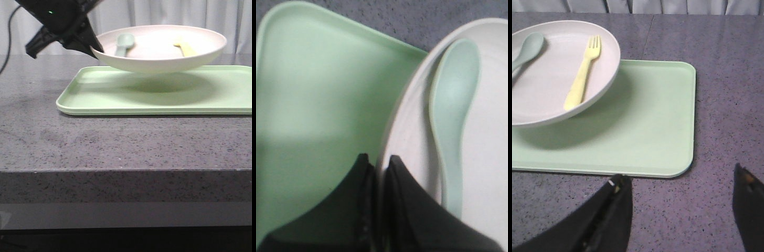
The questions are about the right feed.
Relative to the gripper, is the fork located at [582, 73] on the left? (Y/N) Y.
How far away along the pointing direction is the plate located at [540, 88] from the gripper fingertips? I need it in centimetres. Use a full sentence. The approach depth from the fingertips to the plate located at [540, 88] is about 34.4 centimetres.
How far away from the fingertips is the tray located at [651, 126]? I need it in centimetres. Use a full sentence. The distance separating the tray located at [651, 126] from the fingertips is 28.7 centimetres.
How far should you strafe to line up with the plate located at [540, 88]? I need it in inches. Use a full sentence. The lateral move that lines the hand up with the plate located at [540, 88] is 9.4 inches to the left.
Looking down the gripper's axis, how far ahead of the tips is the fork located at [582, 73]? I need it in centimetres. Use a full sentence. Only counting the approach direction, the fork located at [582, 73] is forward of the fingertip plane by 34.5 centimetres.
